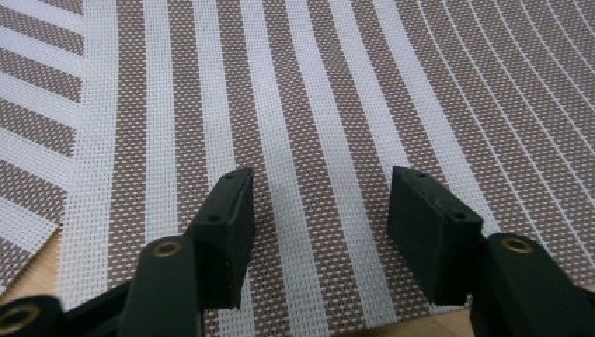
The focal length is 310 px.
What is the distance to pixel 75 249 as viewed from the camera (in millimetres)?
117

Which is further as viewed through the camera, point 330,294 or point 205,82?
point 205,82

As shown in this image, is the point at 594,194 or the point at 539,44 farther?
the point at 539,44

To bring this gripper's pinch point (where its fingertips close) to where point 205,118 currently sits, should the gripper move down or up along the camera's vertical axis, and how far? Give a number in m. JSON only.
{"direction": "up", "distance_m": 0.030}

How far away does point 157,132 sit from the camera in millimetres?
141

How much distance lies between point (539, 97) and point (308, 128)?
120 millimetres

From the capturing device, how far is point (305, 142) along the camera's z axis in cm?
14.0

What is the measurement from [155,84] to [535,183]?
183mm

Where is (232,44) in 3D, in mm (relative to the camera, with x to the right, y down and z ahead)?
(-35, -67, 165)

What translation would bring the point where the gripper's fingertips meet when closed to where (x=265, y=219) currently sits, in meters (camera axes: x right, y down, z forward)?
(-0.021, 0.014, 0.012)

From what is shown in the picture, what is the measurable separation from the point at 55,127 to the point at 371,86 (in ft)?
0.503

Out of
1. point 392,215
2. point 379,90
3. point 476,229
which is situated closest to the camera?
point 476,229

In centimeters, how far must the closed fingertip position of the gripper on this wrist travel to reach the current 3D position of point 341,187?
2.2

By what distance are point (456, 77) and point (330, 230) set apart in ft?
0.350

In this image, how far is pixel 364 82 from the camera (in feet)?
0.509

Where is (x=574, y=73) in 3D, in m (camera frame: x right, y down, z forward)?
(0.147, -0.050, 0.161)

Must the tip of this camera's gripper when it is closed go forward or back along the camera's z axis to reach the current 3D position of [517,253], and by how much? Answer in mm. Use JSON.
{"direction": "back", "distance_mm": 52}

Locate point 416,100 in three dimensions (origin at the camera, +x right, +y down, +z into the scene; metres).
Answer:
(0.059, -0.034, 0.151)

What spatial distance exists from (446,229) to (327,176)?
0.070 metres

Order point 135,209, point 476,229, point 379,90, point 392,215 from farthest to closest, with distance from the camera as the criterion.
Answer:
point 379,90 > point 135,209 > point 392,215 > point 476,229

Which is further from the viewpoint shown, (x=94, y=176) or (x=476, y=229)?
(x=94, y=176)

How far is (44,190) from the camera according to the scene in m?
0.129

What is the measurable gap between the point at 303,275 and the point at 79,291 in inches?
3.24

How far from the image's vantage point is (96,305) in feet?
0.200

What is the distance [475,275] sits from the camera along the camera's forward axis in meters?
0.068

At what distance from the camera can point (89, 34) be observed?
0.168 metres

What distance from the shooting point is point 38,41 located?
16.5 centimetres
